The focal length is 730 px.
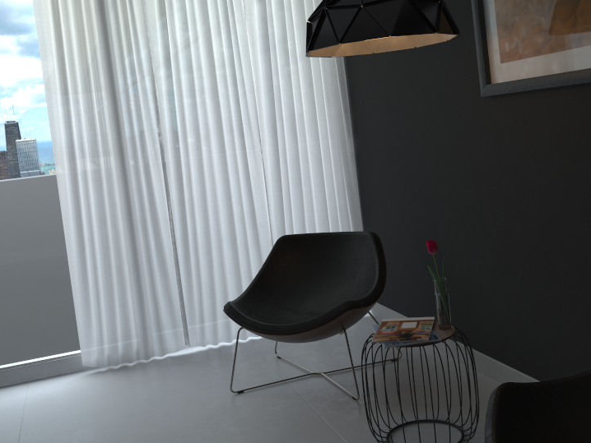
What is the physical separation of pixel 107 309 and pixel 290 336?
1.42m

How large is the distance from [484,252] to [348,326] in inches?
29.0

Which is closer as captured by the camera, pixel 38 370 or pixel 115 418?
pixel 115 418

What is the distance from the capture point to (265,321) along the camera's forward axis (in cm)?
375

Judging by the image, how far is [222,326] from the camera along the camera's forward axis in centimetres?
458

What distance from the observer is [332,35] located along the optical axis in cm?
256

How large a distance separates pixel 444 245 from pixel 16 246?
96.3 inches

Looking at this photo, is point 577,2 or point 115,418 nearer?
point 577,2

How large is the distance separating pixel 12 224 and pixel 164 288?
0.95 meters

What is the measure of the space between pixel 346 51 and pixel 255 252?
6.17 ft

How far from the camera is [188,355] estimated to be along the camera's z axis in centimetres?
446

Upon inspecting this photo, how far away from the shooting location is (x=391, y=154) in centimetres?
420

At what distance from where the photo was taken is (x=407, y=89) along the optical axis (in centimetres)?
388

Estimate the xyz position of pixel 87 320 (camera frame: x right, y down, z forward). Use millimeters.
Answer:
(-1207, 571, 4306)

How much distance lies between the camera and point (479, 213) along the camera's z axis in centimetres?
338

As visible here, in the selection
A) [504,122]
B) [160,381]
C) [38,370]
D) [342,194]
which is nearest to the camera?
[504,122]

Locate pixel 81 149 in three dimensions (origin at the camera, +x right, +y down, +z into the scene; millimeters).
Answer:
(-1238, -420, 4212)

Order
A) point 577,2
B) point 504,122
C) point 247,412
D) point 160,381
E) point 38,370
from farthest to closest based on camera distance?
point 38,370
point 160,381
point 247,412
point 504,122
point 577,2

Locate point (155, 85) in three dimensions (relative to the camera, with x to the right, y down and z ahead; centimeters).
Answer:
(-83, -81, 430)

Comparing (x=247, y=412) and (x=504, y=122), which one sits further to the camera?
(x=247, y=412)

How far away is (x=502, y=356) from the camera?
339 centimetres

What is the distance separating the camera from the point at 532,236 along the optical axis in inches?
119

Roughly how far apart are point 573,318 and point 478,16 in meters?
1.31
